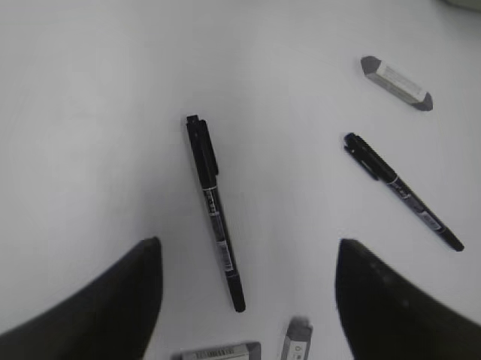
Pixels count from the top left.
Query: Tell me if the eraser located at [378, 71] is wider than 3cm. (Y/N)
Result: N
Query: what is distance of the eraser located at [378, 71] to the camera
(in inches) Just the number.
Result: 10.5
